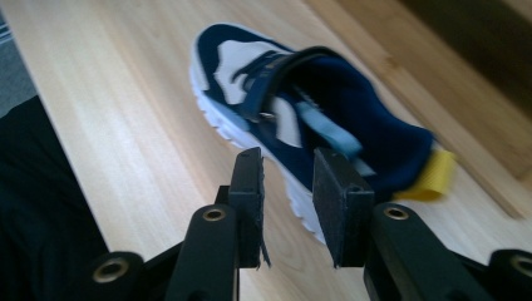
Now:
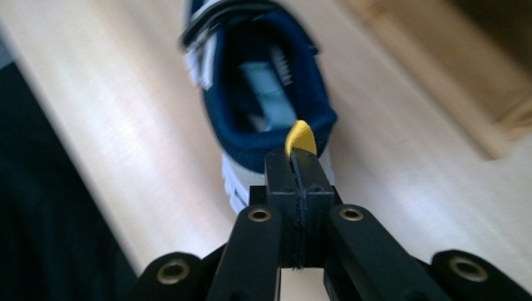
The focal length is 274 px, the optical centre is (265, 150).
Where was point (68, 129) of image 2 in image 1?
[83, 170]
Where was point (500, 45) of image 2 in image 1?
[514, 103]
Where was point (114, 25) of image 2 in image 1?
[137, 69]
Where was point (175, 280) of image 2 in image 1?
on the gripper
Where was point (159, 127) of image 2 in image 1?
[176, 171]
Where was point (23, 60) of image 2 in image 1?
[46, 100]
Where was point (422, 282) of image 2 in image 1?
on the gripper
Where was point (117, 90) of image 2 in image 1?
[135, 133]
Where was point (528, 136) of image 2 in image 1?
out of view
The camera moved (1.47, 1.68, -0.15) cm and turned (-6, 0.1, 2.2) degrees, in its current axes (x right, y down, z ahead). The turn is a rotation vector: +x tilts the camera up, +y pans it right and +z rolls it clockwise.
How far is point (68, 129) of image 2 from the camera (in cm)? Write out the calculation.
Same point in image 1: (83, 170)
Lens distortion: small
With the camera's turn undone = (83, 170) rotated by (6, -0.1, -2.2) degrees = (83, 148)
Disparity in y = 148 - 129 = 19 px
Pixels from centre = 148 - 150 = -2 px
Depth = (focal length * move down - pixels from centre * move ahead) / disparity = (274 * 1.68 - (-2) * (-0.15)) / 19 = (460.32 - 0.3) / 19 = 460.02 / 19 = 24.2 cm
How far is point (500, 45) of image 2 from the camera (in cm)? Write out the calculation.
Same point in image 1: (514, 103)
Lens distortion: small
With the camera's turn undone = (514, 103) rotated by (6, -0.1, -2.2) degrees = (517, 63)
Disparity in y = 63 - 45 = 18 px
Pixels from centre = 63 - 150 = -87 px
Depth = (focal length * move down - pixels from centre * move ahead) / disparity = (274 * 1.68 - (-87) * (-0.15)) / 18 = (460.32 - 13.05) / 18 = 447.27 / 18 = 24.8 cm
